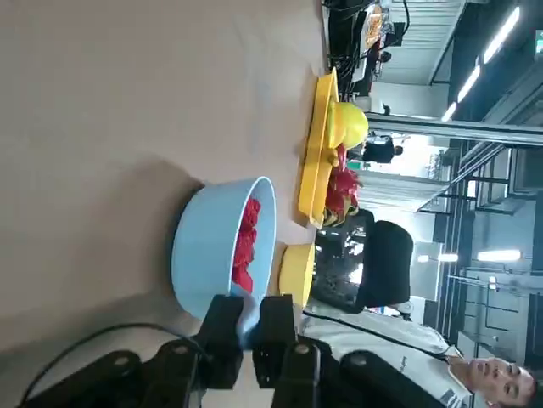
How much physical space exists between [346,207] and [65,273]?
2.156ft

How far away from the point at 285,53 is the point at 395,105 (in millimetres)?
6484

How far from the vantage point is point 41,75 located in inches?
4.68

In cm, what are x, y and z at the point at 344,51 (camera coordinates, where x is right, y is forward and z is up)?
(17.6, 82.2, 39.3)

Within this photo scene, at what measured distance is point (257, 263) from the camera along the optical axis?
296 millimetres

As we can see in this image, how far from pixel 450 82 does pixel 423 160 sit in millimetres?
1454

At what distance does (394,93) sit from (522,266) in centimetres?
368.3

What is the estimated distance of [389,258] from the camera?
1.505 meters

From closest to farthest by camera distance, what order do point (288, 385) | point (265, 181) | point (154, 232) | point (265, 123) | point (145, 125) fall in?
point (288, 385) < point (145, 125) < point (154, 232) < point (265, 181) < point (265, 123)

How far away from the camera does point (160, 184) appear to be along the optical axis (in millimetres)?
200

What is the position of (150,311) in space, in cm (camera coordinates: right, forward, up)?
(-7.9, 20.8, -6.6)

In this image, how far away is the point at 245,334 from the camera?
121 mm

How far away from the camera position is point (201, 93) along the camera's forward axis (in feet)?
0.765

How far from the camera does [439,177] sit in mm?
6193

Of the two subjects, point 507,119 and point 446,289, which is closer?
point 507,119

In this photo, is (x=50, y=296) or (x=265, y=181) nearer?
(x=50, y=296)

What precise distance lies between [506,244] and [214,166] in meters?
6.673

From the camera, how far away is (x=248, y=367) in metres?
0.459

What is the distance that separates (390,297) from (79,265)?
1.474m

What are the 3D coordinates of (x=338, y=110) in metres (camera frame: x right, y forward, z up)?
(0.136, 0.686, 0.204)

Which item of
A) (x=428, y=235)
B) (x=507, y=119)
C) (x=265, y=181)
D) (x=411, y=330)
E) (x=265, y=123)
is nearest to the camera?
(x=265, y=181)

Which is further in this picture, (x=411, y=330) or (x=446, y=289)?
(x=446, y=289)

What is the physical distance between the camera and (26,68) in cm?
11.4
